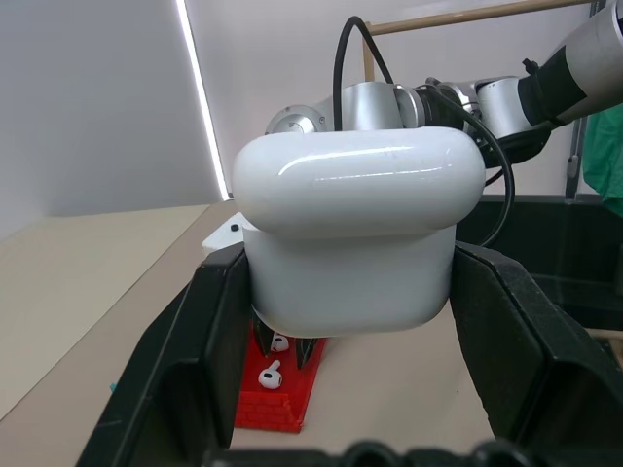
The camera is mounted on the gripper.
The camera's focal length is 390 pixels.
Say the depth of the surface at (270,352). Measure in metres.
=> 0.32 metres
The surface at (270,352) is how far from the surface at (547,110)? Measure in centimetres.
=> 29 centimetres
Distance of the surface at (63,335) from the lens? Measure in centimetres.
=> 38 centimetres
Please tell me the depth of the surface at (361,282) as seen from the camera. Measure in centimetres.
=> 9 centimetres
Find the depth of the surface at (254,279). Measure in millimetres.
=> 92 millimetres
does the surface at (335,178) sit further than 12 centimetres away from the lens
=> no
